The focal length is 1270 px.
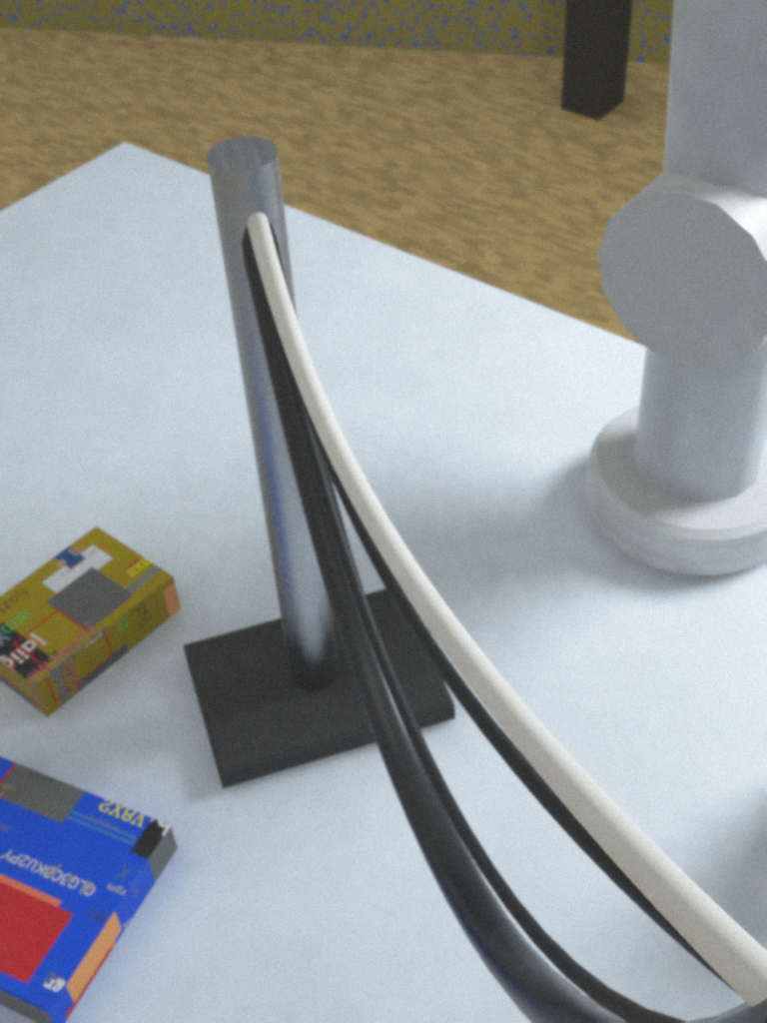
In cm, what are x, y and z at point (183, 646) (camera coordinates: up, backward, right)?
(-7.0, -66.2, -10.4)

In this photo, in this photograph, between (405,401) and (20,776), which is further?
(405,401)

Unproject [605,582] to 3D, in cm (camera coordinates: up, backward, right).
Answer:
(-3.9, -69.6, 12.2)

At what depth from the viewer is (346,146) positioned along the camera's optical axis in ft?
9.41

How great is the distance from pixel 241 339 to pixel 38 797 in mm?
247

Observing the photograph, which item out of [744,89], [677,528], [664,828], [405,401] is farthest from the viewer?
[405,401]

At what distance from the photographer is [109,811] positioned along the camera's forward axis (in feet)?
1.91

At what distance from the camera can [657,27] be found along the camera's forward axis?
9.934ft

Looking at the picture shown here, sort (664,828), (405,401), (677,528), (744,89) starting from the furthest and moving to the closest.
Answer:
1. (405,401)
2. (677,528)
3. (664,828)
4. (744,89)

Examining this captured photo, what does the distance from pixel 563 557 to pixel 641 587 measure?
0.153ft

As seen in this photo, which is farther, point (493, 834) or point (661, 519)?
point (661, 519)

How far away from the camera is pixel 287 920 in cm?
56.2

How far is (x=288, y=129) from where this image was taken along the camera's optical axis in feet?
9.65

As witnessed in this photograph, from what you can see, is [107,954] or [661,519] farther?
[661,519]

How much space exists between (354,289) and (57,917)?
508 mm

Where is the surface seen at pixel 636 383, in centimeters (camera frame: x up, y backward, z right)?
(8.3, -81.9, 16.3)

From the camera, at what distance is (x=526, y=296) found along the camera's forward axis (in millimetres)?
2415

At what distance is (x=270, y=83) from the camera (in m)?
3.11

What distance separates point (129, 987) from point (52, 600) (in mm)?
211

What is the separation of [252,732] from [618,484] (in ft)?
0.80

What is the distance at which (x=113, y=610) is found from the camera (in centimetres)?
66.2

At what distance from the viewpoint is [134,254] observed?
0.96 m

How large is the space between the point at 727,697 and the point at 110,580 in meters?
0.33
